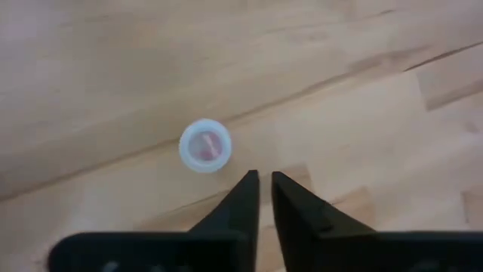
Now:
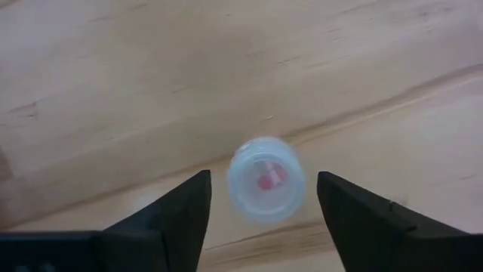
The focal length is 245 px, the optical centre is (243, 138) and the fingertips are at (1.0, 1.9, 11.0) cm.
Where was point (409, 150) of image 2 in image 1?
[308, 130]
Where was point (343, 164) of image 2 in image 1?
[264, 141]
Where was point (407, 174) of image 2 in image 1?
[307, 146]
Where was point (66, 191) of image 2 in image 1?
[28, 175]
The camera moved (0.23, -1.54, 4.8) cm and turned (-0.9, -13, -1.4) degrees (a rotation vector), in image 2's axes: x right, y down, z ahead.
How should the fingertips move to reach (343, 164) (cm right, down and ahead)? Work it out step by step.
Same point in image 1: (264, 141)
Lens distortion: small
Without the rotation = (264, 141) rotated by (0.9, 13, 1.4) degrees = (322, 138)
Disparity in y = 138 − 164 = -26 px
Pixels from centre = 138 − 138 = 0 px
Depth = (focal length × move down − pixels from centre × move ahead) ÷ disparity = (245 × (-1.54) − 0 × 4.8) ÷ (-26) = (-377.3 − 0) ÷ (-26) = -377.3 ÷ (-26) = 14.5 cm
Right of the camera = (x − centre x) × depth ÷ focal length = (343 − 243) × 14.5 ÷ 245 = 5.9 cm
Down from the camera = (y − centre y) × depth ÷ focal length = (164 − 138) × 14.5 ÷ 245 = 1.5 cm
From the fingertips = (right, down, depth) − fingertips = (5.9, 1.5, 14.5) − (1.0, 1.9, 11.0) = (4.9, -0.4, 3.5) cm
Between the fingers? no
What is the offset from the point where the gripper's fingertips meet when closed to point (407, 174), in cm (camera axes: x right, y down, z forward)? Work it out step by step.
Same point in image 1: (307, 146)
Lens distortion: small
Without the rotation = (307, 146) rotated by (0.9, 13, 1.4) degrees = (371, 145)
Disparity in x = 371 − 407 = -36 px
Pixels from centre = 371 − 243 = 128 px
Depth = (focal length × move right − pixels from centre × move ahead) ÷ disparity = (245 × 0.23 − 128 × 4.8) ÷ (-36) = (56.35 − 614.4) ÷ (-36) = -558.05 ÷ (-36) = 15.5 cm
Right of the camera = (x − centre x) × depth ÷ focal length = (407 − 243) × 15.5 ÷ 245 = 10.4 cm
Down from the camera = (y − centre y) × depth ÷ focal length = (174 − 138) × 15.5 ÷ 245 = 2.3 cm
From the fingertips = (right, down, depth) − fingertips = (10.4, 2.3, 15.5) − (1.0, 1.9, 11.0) = (9.4, 0.4, 4.5) cm
Between the fingers? no
